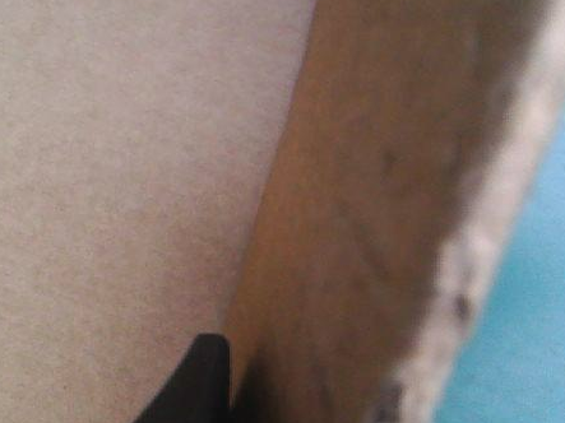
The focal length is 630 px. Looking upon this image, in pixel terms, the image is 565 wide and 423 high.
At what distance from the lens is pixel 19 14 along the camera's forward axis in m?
0.15

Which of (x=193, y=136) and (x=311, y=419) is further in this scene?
(x=193, y=136)

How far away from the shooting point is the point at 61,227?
0.16 metres

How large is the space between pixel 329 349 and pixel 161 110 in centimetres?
8.8

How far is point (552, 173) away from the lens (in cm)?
14.9

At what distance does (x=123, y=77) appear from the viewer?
0.15 m

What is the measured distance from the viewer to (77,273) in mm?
163

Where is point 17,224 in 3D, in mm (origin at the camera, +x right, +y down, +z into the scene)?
(-69, 3, 162)

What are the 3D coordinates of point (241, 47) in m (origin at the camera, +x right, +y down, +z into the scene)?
(-0.010, -0.039, 0.148)

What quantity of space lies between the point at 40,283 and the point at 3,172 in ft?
0.10

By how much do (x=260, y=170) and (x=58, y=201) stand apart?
0.175 ft

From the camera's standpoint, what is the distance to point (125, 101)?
153mm

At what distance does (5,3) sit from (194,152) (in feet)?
0.19

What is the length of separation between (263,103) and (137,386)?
8.2 cm

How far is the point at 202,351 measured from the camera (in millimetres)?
108

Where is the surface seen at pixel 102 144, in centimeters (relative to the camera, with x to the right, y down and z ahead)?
(-4.5, -1.7, 15.6)

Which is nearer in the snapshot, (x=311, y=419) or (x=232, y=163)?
(x=311, y=419)

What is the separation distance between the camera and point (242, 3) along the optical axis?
0.480 ft

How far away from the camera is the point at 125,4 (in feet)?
0.49
